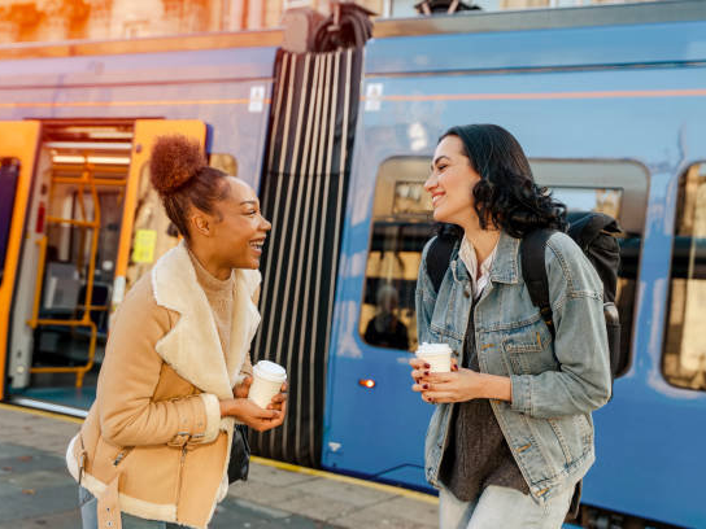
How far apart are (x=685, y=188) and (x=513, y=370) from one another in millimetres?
2610

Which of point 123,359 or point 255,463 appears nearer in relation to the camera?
point 123,359

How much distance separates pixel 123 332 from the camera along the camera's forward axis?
1902 mm

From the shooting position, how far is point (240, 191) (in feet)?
7.08

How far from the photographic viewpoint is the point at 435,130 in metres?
4.89

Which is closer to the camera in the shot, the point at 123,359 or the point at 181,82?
the point at 123,359

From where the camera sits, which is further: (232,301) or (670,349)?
(670,349)

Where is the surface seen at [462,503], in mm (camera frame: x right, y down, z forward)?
(301, 656, 2131)

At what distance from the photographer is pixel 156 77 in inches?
238

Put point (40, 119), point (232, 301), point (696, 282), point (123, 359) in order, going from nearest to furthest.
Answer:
point (123, 359) < point (232, 301) < point (696, 282) < point (40, 119)

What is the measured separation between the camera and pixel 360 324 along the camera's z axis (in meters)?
4.90

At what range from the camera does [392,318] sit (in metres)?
4.83

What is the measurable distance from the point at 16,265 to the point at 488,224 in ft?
17.9

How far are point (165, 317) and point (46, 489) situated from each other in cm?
287

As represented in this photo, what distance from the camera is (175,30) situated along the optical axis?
17207 mm

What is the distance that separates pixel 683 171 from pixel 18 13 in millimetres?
19897

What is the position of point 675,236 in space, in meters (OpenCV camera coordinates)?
(1.73, -0.15, 4.16)

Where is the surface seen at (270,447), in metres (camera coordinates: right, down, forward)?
(-0.55, 1.22, 5.17)

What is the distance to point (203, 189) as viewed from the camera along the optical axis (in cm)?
211

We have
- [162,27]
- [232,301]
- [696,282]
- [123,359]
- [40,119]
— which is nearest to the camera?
[123,359]

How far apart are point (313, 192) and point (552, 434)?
11.2 ft

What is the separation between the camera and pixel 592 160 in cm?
442

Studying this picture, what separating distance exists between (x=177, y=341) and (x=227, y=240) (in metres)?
0.33
